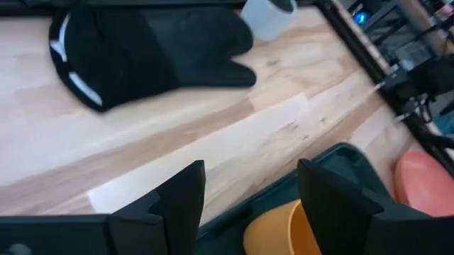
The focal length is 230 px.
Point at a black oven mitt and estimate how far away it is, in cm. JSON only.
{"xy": [131, 54], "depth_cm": 30.0}
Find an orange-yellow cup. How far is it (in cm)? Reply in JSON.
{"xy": [278, 234], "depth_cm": 21.3}
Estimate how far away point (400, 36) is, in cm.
250.7
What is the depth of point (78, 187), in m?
0.23
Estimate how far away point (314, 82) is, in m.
0.52
